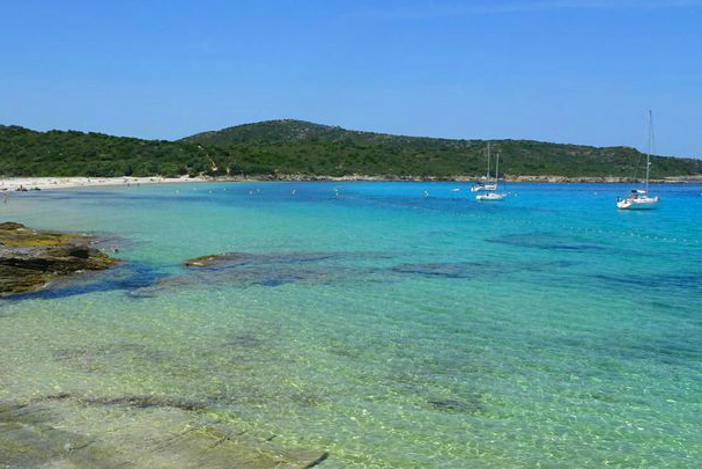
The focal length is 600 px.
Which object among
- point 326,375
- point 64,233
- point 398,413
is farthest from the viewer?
point 64,233

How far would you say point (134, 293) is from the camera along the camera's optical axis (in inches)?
957

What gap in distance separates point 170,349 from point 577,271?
22.2 meters

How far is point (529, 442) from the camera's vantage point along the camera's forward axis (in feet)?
37.5

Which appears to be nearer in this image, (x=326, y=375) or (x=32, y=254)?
(x=326, y=375)

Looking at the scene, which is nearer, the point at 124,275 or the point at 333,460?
the point at 333,460

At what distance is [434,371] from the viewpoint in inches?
601

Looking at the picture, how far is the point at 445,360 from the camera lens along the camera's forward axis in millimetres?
16127

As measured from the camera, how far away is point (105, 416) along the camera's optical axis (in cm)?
1210

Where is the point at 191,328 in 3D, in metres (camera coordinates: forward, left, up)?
(19.10, 5.12, -3.01)

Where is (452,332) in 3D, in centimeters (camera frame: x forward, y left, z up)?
(1886, -321, -311)

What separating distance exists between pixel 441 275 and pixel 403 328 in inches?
414

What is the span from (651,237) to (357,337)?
129 feet

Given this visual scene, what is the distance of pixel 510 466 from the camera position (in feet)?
34.6

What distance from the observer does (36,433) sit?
1111 centimetres

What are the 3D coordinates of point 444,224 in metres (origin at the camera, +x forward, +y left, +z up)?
(60.55, -9.44, 1.02)

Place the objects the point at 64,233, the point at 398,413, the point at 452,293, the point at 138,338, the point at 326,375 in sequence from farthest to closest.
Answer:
the point at 64,233, the point at 452,293, the point at 138,338, the point at 326,375, the point at 398,413

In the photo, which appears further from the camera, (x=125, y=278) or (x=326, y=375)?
(x=125, y=278)

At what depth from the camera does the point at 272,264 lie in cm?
3205

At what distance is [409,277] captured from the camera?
28789 millimetres

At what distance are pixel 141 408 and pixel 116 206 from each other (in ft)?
216

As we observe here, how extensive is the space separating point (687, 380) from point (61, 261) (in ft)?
86.1

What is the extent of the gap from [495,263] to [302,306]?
15300 millimetres
